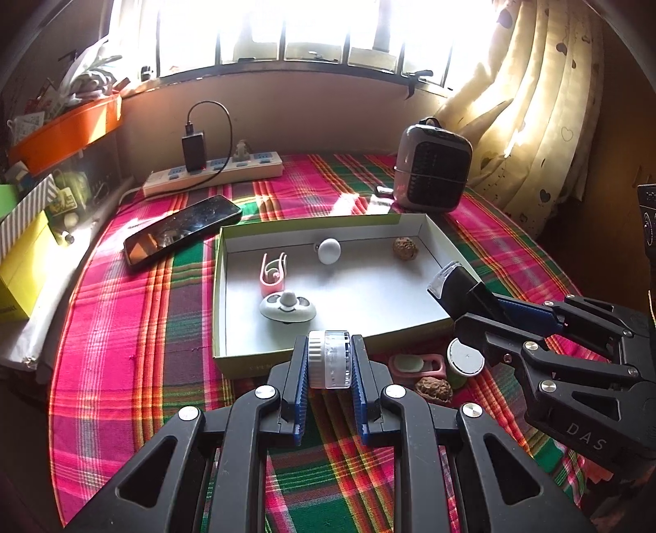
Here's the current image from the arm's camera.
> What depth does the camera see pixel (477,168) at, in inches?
Estimated at 22.7 inches.
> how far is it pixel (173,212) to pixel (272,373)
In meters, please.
About 0.336 meters.
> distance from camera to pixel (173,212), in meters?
That's 0.318 meters.
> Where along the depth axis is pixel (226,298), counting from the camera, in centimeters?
Its depth is about 21.6 centimeters.
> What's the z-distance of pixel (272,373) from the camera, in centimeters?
It's about 9.2 centimeters away.
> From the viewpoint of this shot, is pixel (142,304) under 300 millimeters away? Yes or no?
Yes.
